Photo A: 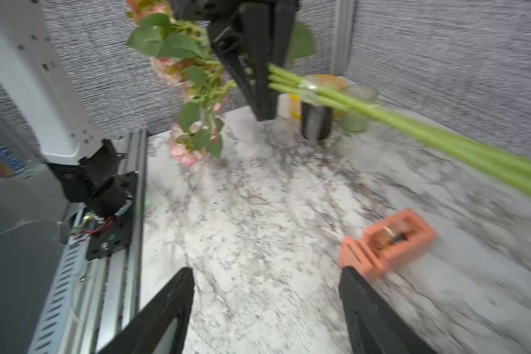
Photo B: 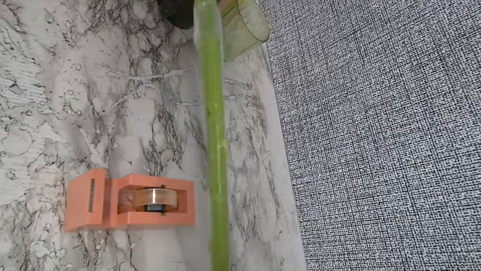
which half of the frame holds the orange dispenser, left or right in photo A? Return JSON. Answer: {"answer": "right"}
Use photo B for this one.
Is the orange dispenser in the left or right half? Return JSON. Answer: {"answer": "left"}
